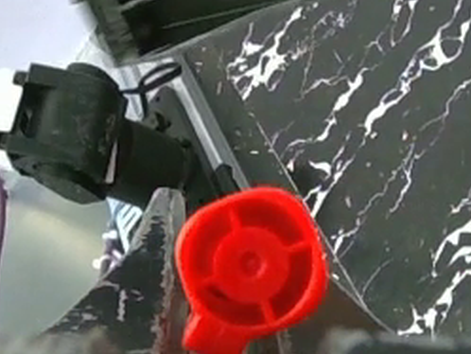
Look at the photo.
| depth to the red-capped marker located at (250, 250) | 8.3 cm |
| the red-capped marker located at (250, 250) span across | 1.6 cm |
